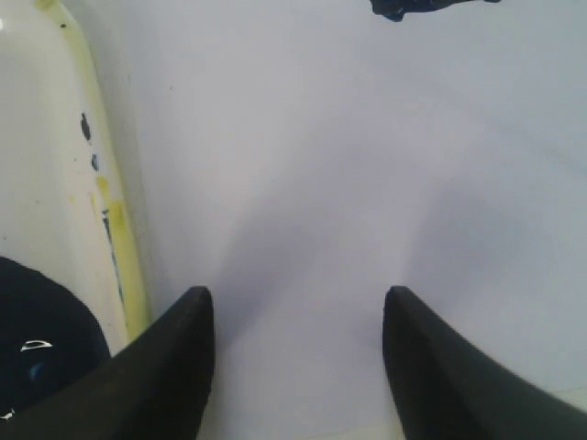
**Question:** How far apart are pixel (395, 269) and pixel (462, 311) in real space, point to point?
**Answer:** 2.2 centimetres

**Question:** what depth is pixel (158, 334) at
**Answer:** 9.1 centimetres

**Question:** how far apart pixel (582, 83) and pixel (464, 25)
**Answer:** 4.1 centimetres

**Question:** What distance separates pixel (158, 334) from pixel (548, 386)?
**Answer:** 10.8 centimetres

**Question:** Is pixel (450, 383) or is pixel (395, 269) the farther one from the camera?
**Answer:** pixel (395, 269)

